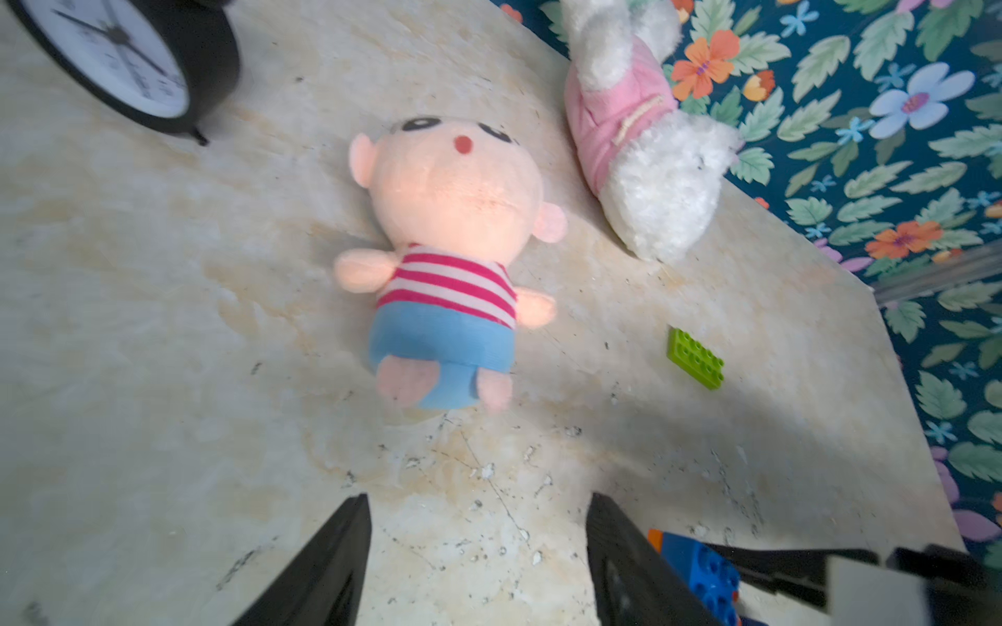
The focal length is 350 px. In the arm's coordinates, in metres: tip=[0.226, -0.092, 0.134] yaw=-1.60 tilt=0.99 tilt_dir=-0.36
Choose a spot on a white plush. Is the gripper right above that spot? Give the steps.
White plush: pixel (659, 196)
Spot straight below the gripper: (386, 503)
Offset right in the picture: about 0.179 m
Offset up in the picture: about 0.208 m
Picture right, in the arm's axes = (cos(yaw), sin(yaw)) = (cos(-1.60), sin(-1.60)) = (-0.029, -1.000)
Picture up, in the arm's axes = (-sin(yaw), cos(yaw)) = (1.000, -0.029)
Move = offset right * picture right + offset up * picture up = 0.179 * (-0.029, -1.000) + 0.208 * (1.000, -0.029) = (0.203, -0.185) m
Target = tip + move = (0.226, -0.092) + (0.203, -0.185) = (0.429, -0.277) m
Distance to move = sqrt(0.203^2 + (-0.185)^2) = 0.275 m
Lined up (within 0.02 m)? 0.275 >= 0.02, so no
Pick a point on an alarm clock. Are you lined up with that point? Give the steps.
Alarm clock: pixel (151, 55)
Spot straight below the gripper: (386, 503)
Offset right in the picture: about -0.152 m
Offset up in the picture: about 0.195 m
Picture right, in the arm's axes = (cos(yaw), sin(yaw)) = (cos(-1.60), sin(-1.60)) = (-0.029, -1.000)
Picture up, in the arm's axes = (-sin(yaw), cos(yaw)) = (1.000, -0.029)
Move = offset right * picture right + offset up * picture up = -0.152 * (-0.029, -1.000) + 0.195 * (1.000, -0.029) = (0.199, 0.146) m
Target = tip + move = (0.226, -0.092) + (0.199, 0.146) = (0.425, 0.054) m
Distance to move = sqrt(0.199^2 + 0.146^2) = 0.247 m
Lined up (within 0.02 m)? 0.247 >= 0.02, so no
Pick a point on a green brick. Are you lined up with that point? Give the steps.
Green brick: pixel (687, 353)
Spot straight below the gripper: (386, 503)
Offset right in the picture: about 0.267 m
Offset up in the picture: about 0.116 m
Picture right, in the arm's axes = (cos(yaw), sin(yaw)) = (cos(-1.60), sin(-1.60)) = (-0.029, -1.000)
Picture up, in the arm's axes = (-sin(yaw), cos(yaw)) = (1.000, -0.029)
Move = offset right * picture right + offset up * picture up = 0.267 * (-0.029, -1.000) + 0.116 * (1.000, -0.029) = (0.108, -0.270) m
Target = tip + move = (0.226, -0.092) + (0.108, -0.270) = (0.334, -0.362) m
Distance to move = sqrt(0.108^2 + (-0.270)^2) = 0.291 m
Lined up (within 0.02 m)? 0.291 >= 0.02, so no
